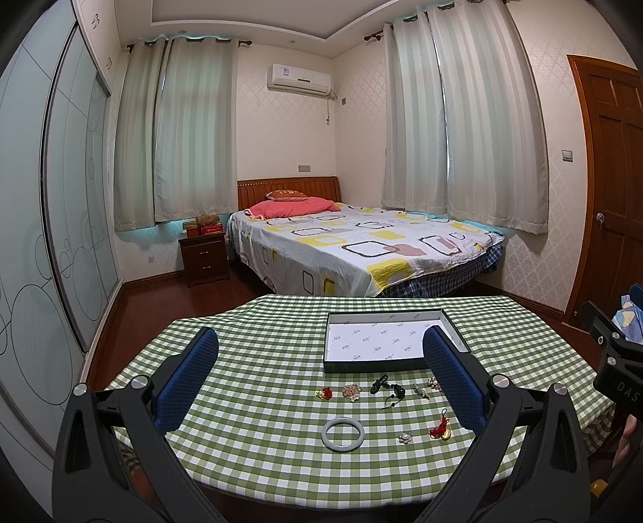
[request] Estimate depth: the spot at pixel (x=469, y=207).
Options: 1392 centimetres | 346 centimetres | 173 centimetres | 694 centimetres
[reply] 173 centimetres
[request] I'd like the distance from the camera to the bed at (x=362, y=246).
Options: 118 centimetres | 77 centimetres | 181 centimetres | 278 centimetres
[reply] 118 centimetres
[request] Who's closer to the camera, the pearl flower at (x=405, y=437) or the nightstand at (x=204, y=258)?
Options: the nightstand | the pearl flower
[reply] the pearl flower
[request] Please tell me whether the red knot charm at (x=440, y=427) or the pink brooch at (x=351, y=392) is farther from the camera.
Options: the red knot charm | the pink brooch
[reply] the pink brooch
